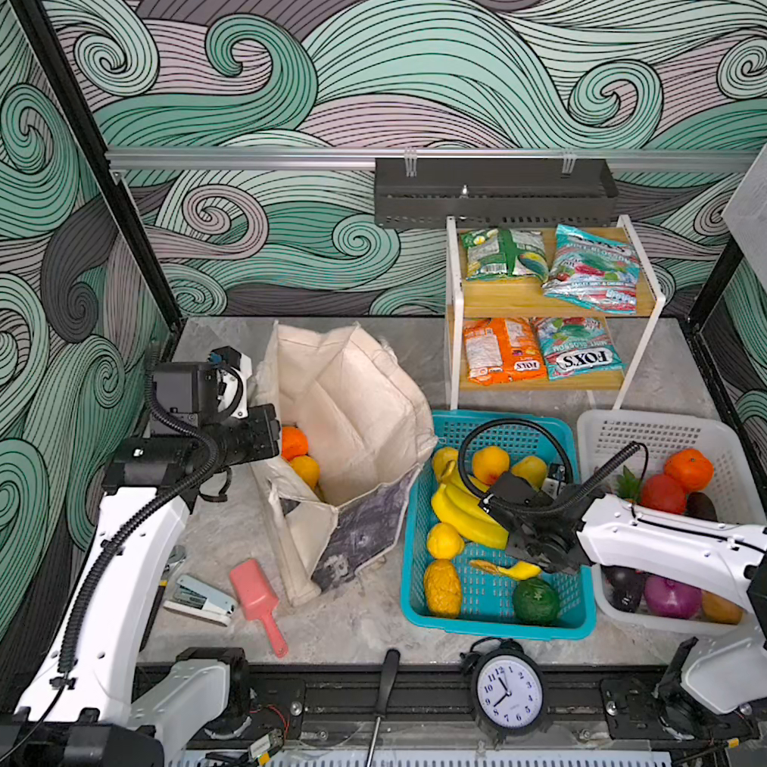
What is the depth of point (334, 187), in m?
1.023
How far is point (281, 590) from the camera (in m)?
0.853
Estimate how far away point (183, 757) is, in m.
0.719
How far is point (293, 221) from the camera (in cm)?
108.8
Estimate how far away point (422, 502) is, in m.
0.887
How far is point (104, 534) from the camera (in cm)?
46.4
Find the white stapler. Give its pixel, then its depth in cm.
(193, 597), 83.2 cm
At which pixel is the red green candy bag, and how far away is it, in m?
(590, 271), 0.782 m
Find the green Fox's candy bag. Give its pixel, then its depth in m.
(571, 346), 0.933 m
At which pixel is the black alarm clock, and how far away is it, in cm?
(508, 693), 74.2 cm
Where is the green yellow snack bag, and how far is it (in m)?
(498, 251), 0.797 m
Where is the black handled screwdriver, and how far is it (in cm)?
(393, 656), 78.0 cm
